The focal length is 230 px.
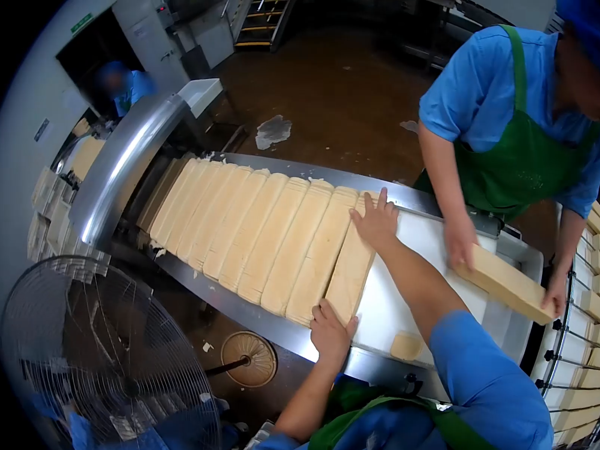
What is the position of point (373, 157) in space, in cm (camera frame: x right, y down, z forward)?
(59.4, -56.5, 177.6)

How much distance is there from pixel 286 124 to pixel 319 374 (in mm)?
2197

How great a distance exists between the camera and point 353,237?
0.57 metres

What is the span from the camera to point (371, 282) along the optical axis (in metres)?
0.58

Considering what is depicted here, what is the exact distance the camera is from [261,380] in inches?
52.63

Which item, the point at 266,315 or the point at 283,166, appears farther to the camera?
the point at 283,166

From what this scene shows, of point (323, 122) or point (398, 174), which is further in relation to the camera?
point (323, 122)

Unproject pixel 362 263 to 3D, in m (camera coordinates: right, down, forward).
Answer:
(0.147, 0.093, 0.532)

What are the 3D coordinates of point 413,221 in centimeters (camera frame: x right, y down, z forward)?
(31.0, -1.2, 58.0)

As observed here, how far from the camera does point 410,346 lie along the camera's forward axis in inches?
18.27

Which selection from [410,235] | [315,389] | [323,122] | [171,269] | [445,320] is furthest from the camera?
[323,122]

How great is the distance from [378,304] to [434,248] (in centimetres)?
21.0

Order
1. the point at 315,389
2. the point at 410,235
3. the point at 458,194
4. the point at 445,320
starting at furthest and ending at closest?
1. the point at 410,235
2. the point at 458,194
3. the point at 315,389
4. the point at 445,320

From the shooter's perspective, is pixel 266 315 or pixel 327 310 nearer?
pixel 327 310

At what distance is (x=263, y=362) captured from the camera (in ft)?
4.49

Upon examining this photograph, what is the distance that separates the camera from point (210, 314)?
1.68 metres

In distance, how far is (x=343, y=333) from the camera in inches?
17.71

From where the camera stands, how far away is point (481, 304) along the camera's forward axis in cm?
44.8

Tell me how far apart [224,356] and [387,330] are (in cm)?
137.7

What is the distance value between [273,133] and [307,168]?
1569 mm

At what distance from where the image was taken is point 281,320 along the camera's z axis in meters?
0.59

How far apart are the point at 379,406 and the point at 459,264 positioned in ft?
1.20

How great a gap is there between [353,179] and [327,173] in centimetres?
8.9
